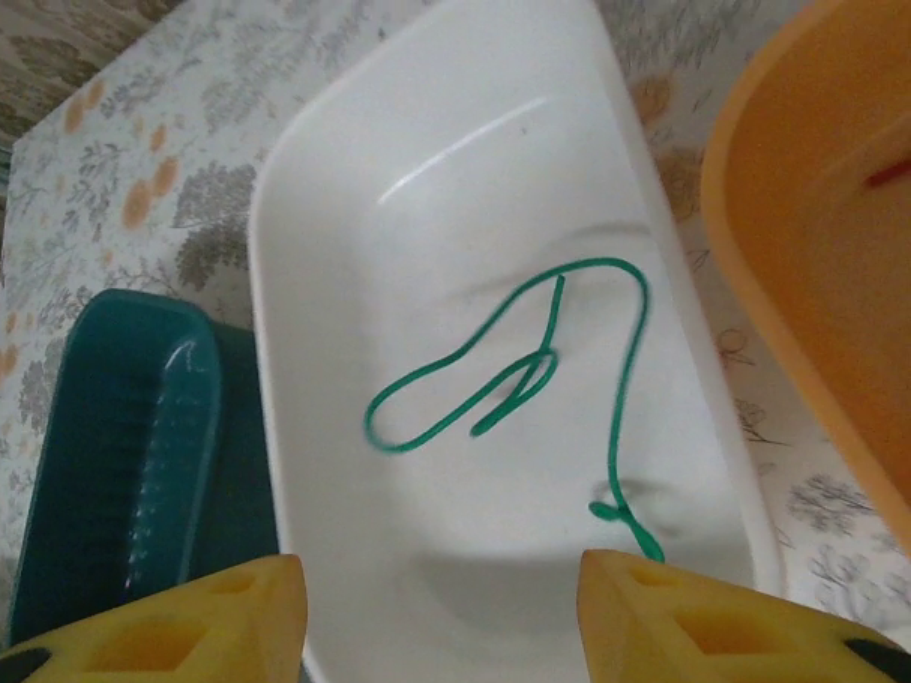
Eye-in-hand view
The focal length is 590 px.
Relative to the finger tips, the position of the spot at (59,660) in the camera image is lower.
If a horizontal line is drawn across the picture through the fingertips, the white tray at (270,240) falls above it.
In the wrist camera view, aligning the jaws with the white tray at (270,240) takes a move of 0.072m left and 0.010m up.
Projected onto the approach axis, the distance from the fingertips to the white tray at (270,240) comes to 0.186m.
